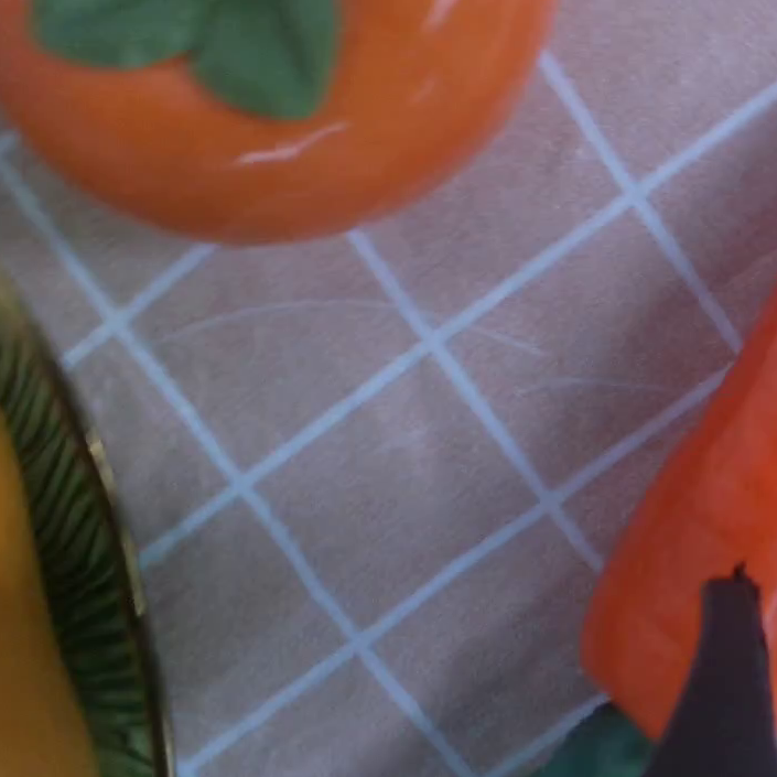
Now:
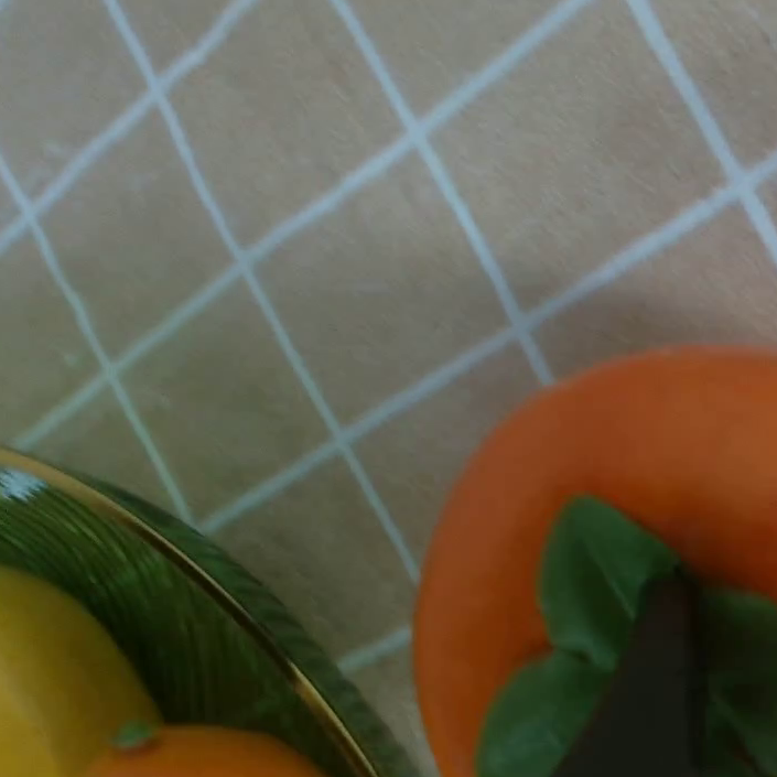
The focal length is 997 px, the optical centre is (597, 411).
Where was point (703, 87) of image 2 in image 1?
out of view
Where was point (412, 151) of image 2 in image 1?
out of view
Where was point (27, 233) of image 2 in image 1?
out of view
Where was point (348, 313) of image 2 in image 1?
out of view
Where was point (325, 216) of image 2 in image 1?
out of view
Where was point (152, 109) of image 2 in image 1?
out of view
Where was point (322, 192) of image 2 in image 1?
out of view
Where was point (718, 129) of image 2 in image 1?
out of view
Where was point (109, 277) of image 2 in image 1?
out of view
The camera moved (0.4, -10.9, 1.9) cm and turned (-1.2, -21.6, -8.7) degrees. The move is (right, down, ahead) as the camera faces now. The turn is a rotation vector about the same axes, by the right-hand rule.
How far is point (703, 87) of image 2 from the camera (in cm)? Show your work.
Match in image 1: out of view, so can't triangulate
Depth ≈ 17.5 cm
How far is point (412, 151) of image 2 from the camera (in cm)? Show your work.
Match in image 1: out of view, so can't triangulate
Depth ≈ 20.1 cm
